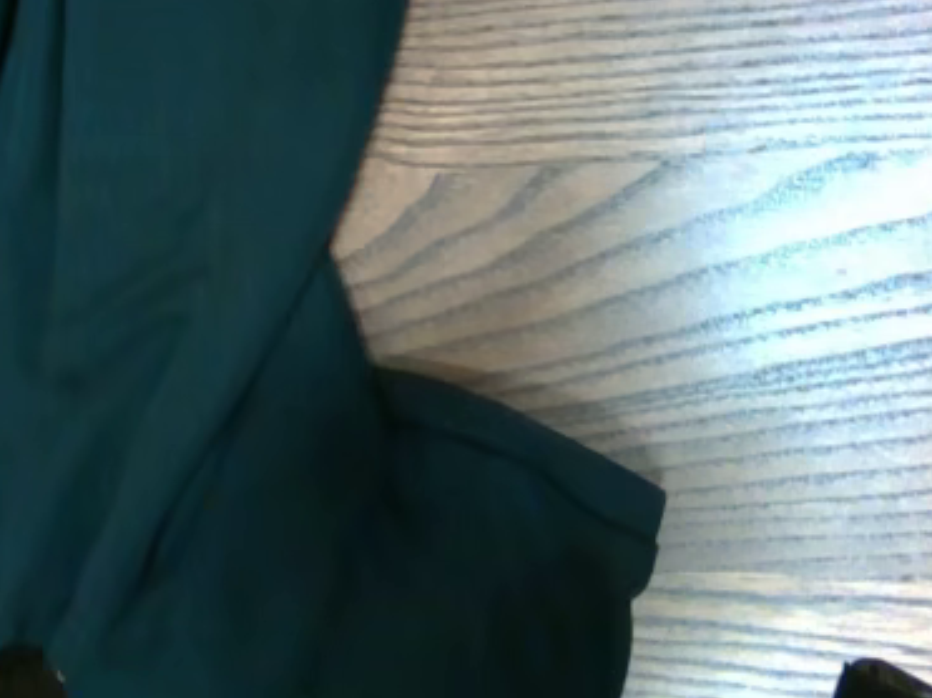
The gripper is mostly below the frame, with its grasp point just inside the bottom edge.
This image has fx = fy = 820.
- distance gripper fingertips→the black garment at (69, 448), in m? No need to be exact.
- about 0.19 metres
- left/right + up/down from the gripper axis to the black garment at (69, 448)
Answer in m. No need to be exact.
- left 0.12 metres, down 0.05 metres
